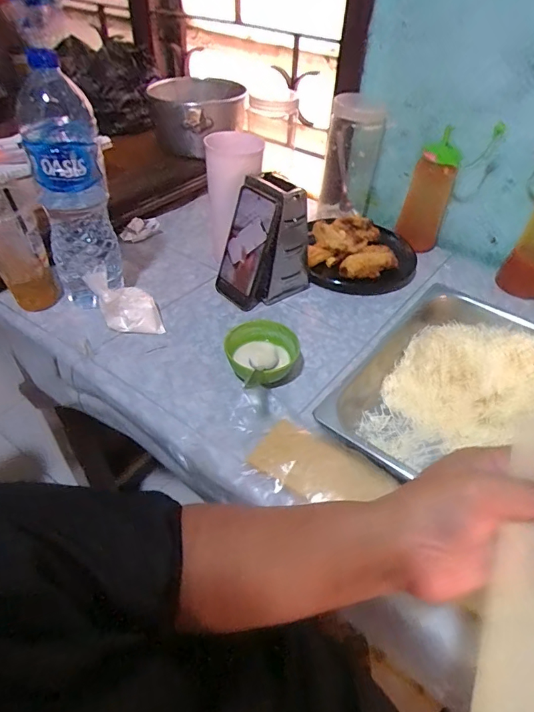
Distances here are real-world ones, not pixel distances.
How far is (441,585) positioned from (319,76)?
909 millimetres

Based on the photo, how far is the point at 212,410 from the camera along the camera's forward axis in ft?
1.734

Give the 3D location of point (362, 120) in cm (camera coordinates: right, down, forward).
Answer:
(16.2, -39.9, 75.1)

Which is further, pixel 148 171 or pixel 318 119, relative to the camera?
pixel 318 119

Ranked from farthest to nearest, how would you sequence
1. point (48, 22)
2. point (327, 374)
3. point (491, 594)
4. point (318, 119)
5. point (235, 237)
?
point (48, 22) → point (318, 119) → point (235, 237) → point (327, 374) → point (491, 594)

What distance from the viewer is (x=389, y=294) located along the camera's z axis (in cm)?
72.1

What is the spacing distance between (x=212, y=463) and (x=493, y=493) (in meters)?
0.302

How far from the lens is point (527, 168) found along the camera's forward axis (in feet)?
2.305

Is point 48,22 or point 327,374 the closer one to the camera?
point 327,374

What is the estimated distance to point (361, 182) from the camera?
2.837 feet

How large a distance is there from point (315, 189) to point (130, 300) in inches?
22.15

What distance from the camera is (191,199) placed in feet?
2.969

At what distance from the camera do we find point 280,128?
949 millimetres

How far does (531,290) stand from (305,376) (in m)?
0.434

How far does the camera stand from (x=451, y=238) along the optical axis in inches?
32.42

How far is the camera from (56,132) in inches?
20.95

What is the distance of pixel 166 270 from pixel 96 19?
971 mm

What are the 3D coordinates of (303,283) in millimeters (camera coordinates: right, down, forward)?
(58, -116, 712)

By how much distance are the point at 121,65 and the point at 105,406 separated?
0.826 meters

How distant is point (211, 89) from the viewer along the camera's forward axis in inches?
35.29

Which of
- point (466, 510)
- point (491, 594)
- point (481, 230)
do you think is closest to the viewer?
point (466, 510)

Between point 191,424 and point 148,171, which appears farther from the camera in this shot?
point 148,171

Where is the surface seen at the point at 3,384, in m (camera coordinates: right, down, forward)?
(-0.995, 0.109, 1.678)
